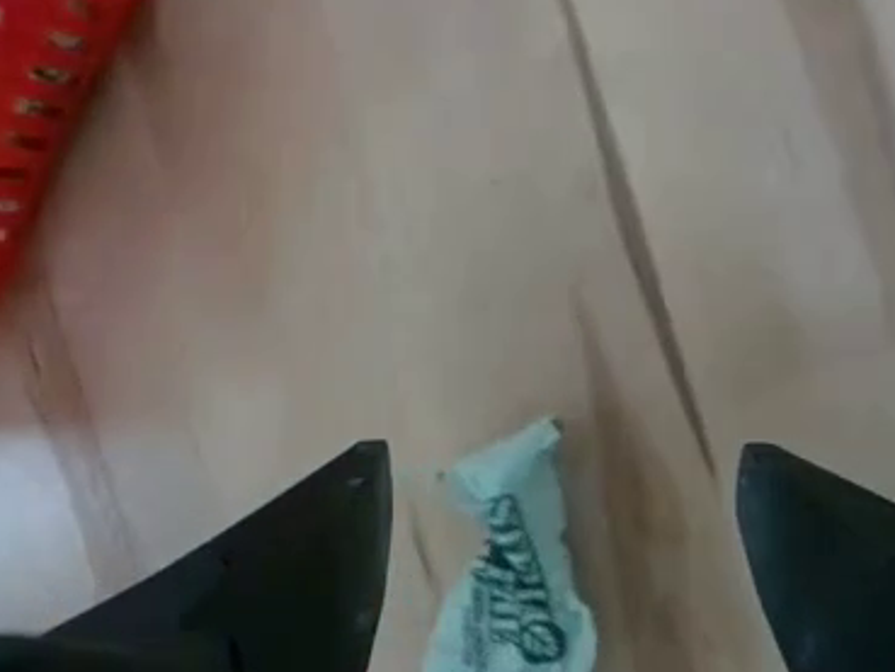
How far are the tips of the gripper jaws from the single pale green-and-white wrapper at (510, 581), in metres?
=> 0.033
